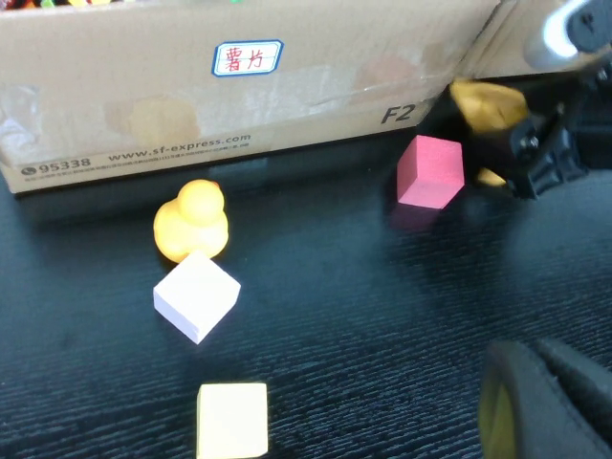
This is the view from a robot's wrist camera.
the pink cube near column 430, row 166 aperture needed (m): 0.051
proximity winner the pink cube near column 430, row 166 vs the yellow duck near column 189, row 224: yellow duck
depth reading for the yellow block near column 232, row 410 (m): 0.314
